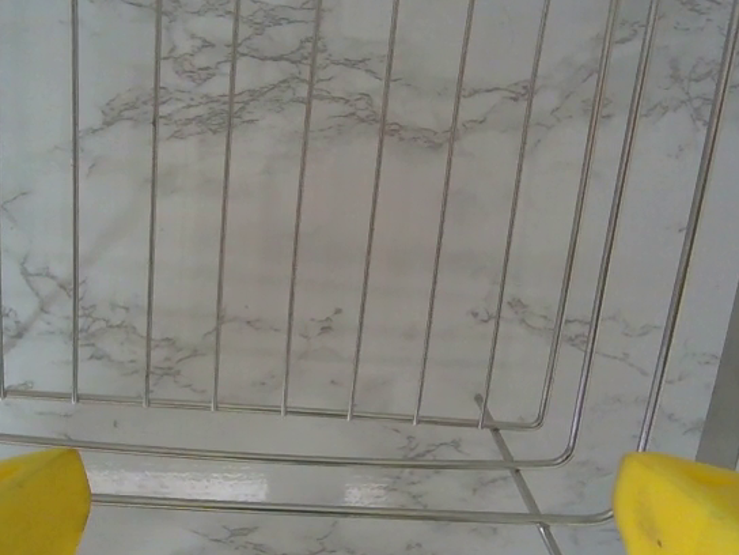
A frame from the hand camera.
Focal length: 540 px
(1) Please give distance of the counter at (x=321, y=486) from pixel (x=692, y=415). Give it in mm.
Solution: Roughly 198 mm in a straight line.
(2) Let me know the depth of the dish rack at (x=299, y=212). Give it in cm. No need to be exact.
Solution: Roughly 23 cm.
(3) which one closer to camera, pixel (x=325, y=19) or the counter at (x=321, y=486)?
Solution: I'd say pixel (x=325, y=19).
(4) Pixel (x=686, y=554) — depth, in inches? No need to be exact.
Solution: Roughly 3 in.
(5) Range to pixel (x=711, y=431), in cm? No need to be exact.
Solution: Maybe 17 cm.
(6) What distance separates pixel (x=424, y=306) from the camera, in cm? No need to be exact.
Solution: Depth: 26 cm.
